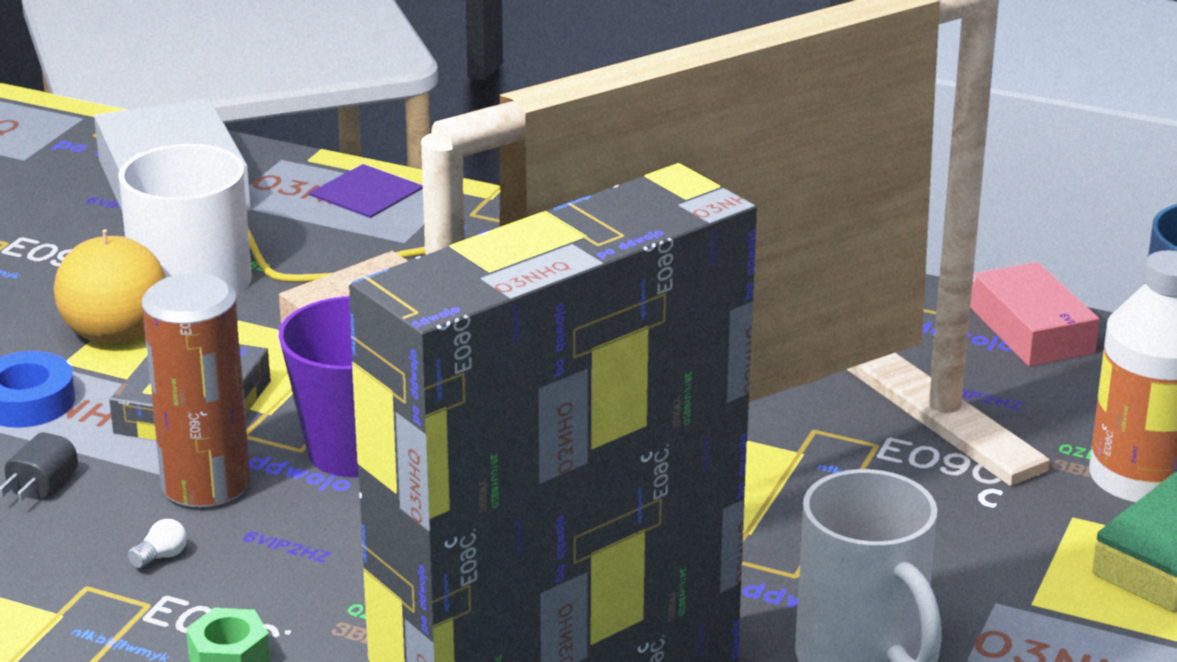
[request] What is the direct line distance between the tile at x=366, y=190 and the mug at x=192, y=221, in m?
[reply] 0.21 m
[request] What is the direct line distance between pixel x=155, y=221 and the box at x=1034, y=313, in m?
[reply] 0.58 m
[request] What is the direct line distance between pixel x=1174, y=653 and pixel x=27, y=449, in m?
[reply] 0.67 m
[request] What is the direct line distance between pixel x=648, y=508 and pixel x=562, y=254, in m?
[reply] 0.15 m
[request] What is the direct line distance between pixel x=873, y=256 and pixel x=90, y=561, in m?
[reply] 0.48 m
